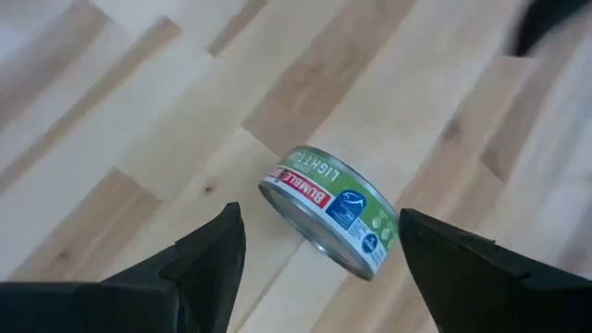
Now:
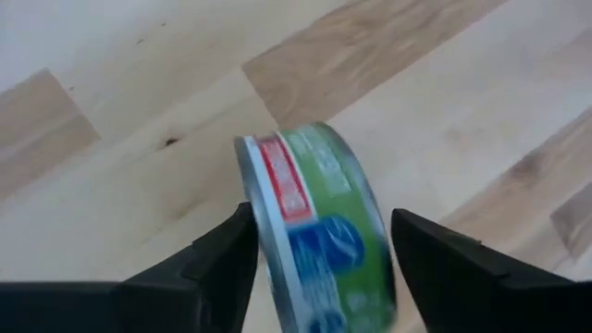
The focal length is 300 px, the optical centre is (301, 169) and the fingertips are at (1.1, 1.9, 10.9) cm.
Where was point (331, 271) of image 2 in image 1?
[356, 216]
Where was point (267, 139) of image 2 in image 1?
[282, 173]
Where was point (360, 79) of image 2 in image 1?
[320, 107]
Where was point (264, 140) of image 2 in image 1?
[280, 175]
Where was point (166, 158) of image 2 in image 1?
[209, 201]
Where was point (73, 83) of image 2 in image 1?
[134, 170]
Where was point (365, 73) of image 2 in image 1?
[322, 103]
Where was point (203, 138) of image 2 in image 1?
[229, 179]
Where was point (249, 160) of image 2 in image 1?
[282, 190]
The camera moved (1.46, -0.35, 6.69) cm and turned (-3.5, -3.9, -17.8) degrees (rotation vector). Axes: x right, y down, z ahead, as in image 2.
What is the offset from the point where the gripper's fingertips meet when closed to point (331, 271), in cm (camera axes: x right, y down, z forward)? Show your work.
Match in image 1: (356, 216)
Lens distortion: small
With the camera's turn undone = (356, 216) rotated by (3.5, 3.9, 17.8) degrees = (362, 216)
Parallax in y = 216 - 271 = -55 px
Pixels from centre = 216 - 169 = 47 px
Depth = (focal length × move down - pixels from centre × move ahead) / parallax = (300 × (-0.35) - 47 × 6.69) / (-55) = (-105 - 314.43) / (-55) = -419.43 / (-55) = 7.6 cm
Right of the camera = (x - centre x) × depth / focal length = (331 - 301) × 7.6 / 300 = 0.8 cm
Down from the camera = (y - centre y) × depth / focal length = (271 - 169) × 7.6 / 300 = 2.6 cm
Offset = (right, down, depth) - fingertips = (0.8, 2.6, 7.6) - (1.1, 1.9, 10.9) = (-0.3, 0.7, -3.3) cm
Would closing now pinch that exact spot? maybe
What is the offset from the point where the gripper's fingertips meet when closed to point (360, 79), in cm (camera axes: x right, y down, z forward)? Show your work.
Match in image 1: (320, 107)
Lens distortion: small
With the camera's turn undone = (320, 107) rotated by (3.5, 3.9, 17.8) degrees = (362, 100)
Parallax in y = 100 - 79 = 21 px
Pixels from centre = 100 - 169 = -69 px
Depth = (focal length × move down - pixels from centre × move ahead) / parallax = (300 × (-0.35) - (-69) × 6.69) / 21 = (-105 - (-461.61)) / 21 = 356.61 / 21 = 17.0 cm
Right of the camera = (x - centre x) × depth / focal length = (360 - 301) × 17.0 / 300 = 3.3 cm
Down from the camera = (y - centre y) × depth / focal length = (79 - 169) × 17.0 / 300 = -5.1 cm
Offset = (right, down, depth) - fingertips = (3.3, -5.1, 17.0) - (1.1, 1.9, 10.9) = (2.2, -7.0, 6.1) cm
Would closing now pinch that exact spot? no
